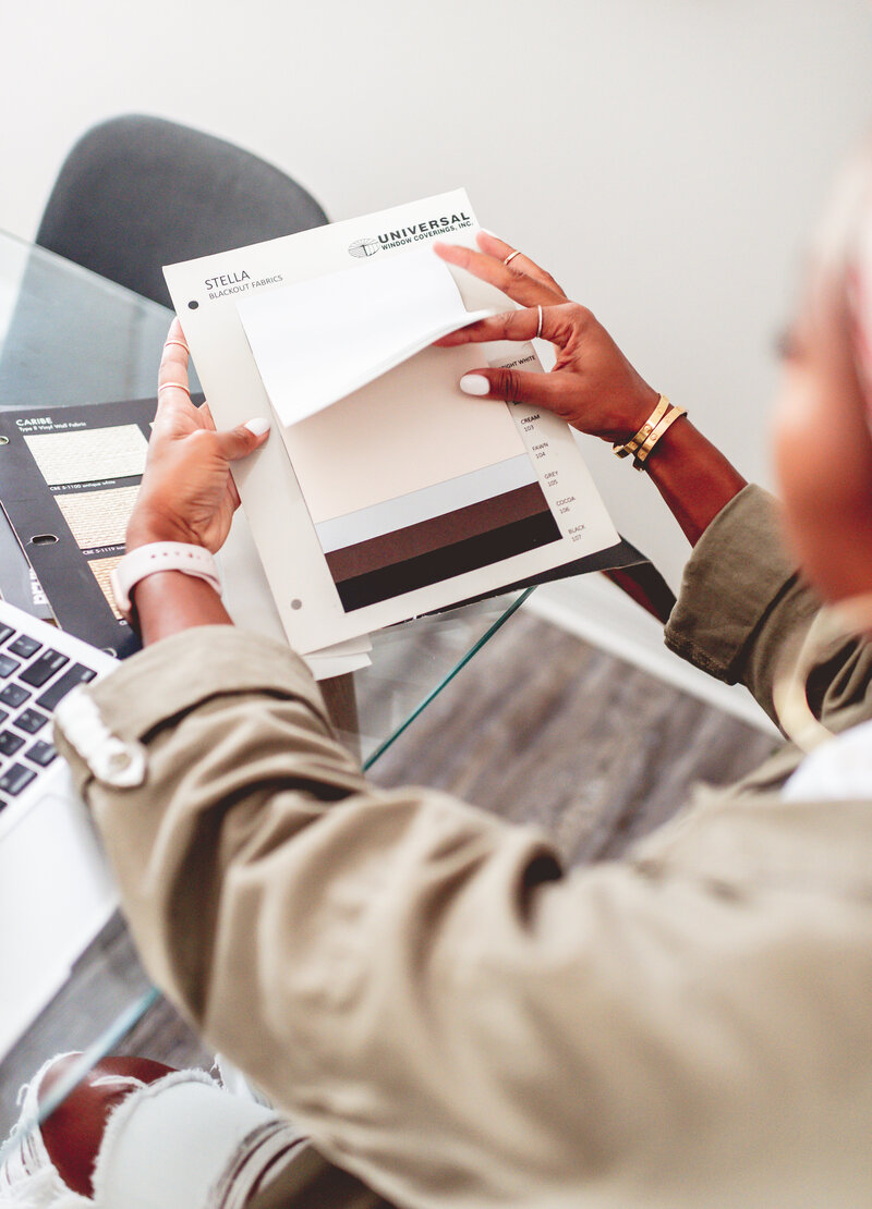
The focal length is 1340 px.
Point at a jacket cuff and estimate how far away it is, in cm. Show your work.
Pixel: (178, 688)
Opposite edges: (55, 724), (299, 657)
Size in the image = sqrt((299 - 55)^2 + (724 - 657)^2) = 253 px
Actual size: about 14.0 cm
Depth = focal length * actual size / size in the image = 1340 * 14.0 / 253 = 74.2 cm
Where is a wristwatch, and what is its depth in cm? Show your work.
Pixel: (160, 562)
Opposite edges: (109, 581), (212, 557)
Size in the image = sqrt((212 - 109)^2 + (581 - 557)^2) = 106 px
Actual size: about 6.5 cm
Depth = focal length * actual size / size in the image = 1340 * 6.5 / 106 = 82.2 cm
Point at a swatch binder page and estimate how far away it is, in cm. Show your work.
Pixel: (379, 426)
Opposite edges: (271, 241), (482, 593)
Size in the image = sqrt((482 - 271)^2 + (593 - 241)^2) = 410 px
Actual size: about 27.3 cm
Depth = focal length * actual size / size in the image = 1340 * 27.3 / 410 = 89.2 cm
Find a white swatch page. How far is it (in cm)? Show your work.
Pixel: (350, 329)
Opposite edges: (257, 365), (456, 285)
Size in the image = sqrt((456 - 257)^2 + (365 - 285)^2) = 214 px
Actual size: about 14.3 cm
Depth = focal length * actual size / size in the image = 1340 * 14.3 / 214 = 89.5 cm
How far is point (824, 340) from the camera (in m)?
0.588
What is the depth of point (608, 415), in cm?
96.8
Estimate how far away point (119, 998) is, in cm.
74.4
